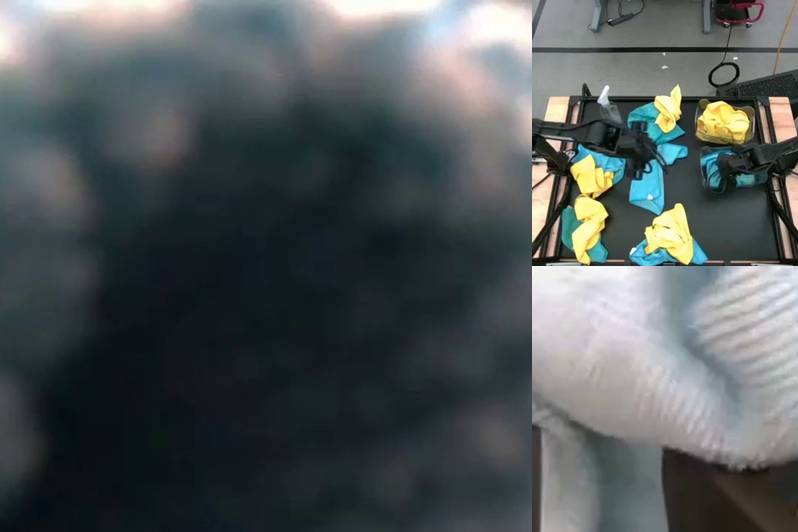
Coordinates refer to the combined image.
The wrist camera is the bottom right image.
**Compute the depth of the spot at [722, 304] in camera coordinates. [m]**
Around 0.082 meters

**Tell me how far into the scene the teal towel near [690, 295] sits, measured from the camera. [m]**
Around 0.087 meters

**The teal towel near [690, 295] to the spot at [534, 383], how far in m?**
Around 0.029 meters

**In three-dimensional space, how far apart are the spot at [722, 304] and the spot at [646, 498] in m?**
Around 0.043 meters

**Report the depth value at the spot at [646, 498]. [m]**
Around 0.107 meters

